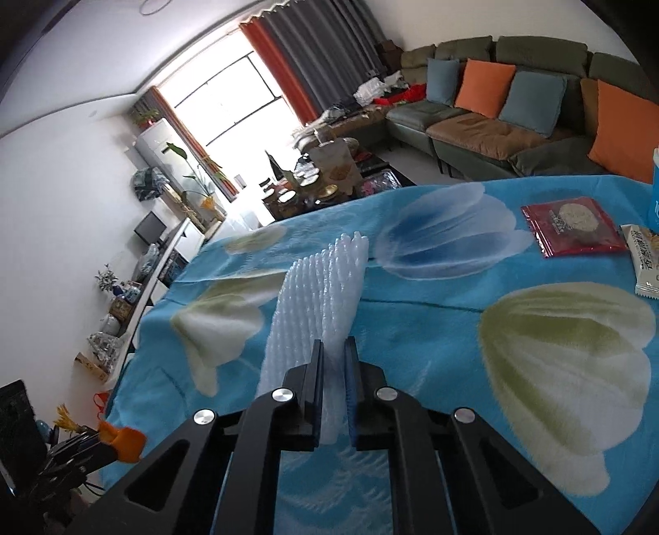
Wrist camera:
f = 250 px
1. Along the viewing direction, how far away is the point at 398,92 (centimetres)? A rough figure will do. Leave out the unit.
188
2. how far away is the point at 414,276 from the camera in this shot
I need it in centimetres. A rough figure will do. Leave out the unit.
16
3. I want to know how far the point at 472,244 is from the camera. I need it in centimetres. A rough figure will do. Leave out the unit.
16
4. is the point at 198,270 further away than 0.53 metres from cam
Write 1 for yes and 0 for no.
0
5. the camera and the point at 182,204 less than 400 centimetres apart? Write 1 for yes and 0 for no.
1
